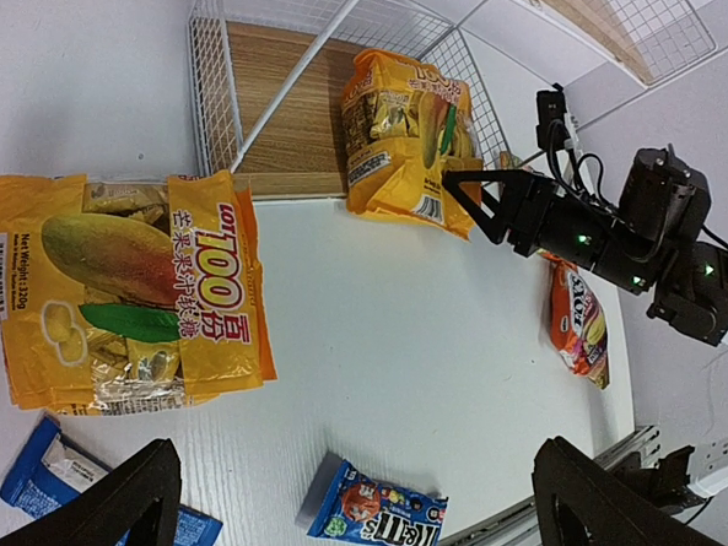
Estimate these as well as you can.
> What is the distance that the fingertips are from the big yellow bag near [408, 114]?
a. 208 millimetres b. 142 millimetres c. 304 millimetres
c
> Along the line the hand is pointing, how far ahead of the fingertips does the blue packet near [366, 512] lie?
a. 60 millimetres b. 104 millimetres c. 20 millimetres d. 35 millimetres
b
> In which direction and by how much should the end effector translate sideways to align with the blue packet near [366, 512]?
Right by 6 millimetres.
> What's the vertical misalignment between the gripper heading and the blue packet near [366, 512], seen in the wrist cam?
a. up by 205 millimetres b. down by 205 millimetres
b
